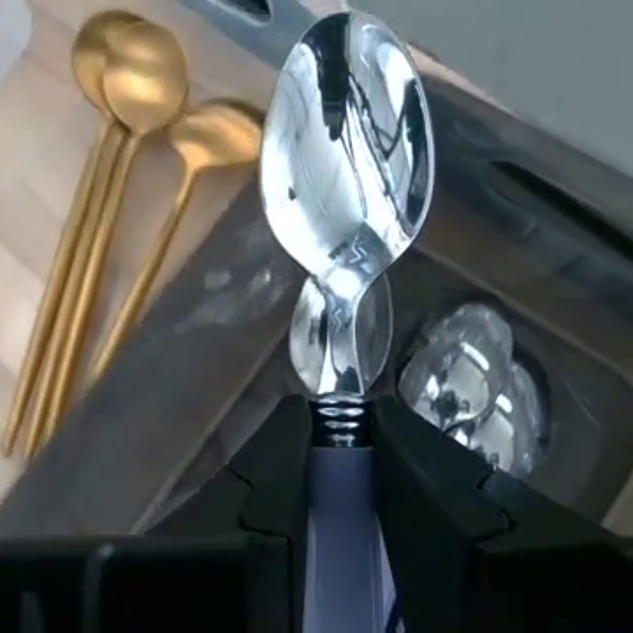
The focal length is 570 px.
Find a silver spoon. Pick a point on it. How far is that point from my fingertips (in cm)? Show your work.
Where the fingertips would meet: at (350, 418), depth ≈ 10.9 cm
Silver spoon: at (350, 143), depth ≈ 10.1 cm
Ahead = object depth − fingertip depth = 10.1 − 10.9 = -0.8 cm
Right of the fingertips ≈ -0.1 cm
Down from the fingertips ≈ -5.0 cm
Distance = √(ahead² + right² + down²) = √((-0.8)² + (-0.1)² + (-5.0)²) = 5.1 cm
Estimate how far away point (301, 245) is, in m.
0.10
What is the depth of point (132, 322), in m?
0.22
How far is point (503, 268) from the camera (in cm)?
20.6
